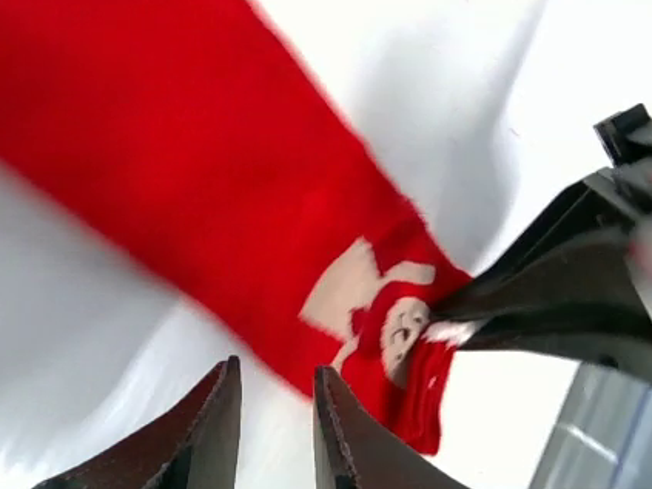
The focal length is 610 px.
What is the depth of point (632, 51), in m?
0.325
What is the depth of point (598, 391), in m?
0.353
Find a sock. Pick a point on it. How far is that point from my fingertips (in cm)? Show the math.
Where the fingertips would meet: pixel (275, 376), depth ≈ 14.9 cm
Sock: pixel (97, 57), depth ≈ 16.6 cm
Ahead = object depth − fingertip depth = 16.6 − 14.9 = 1.7 cm
Right of the fingertips ≈ -5.0 cm
Down from the fingertips ≈ -8.6 cm
Straight-line distance = √(ahead² + right² + down²) = √(1.7² + (-5.0)² + (-8.6)²) = 10.1 cm
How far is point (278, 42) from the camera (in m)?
0.197
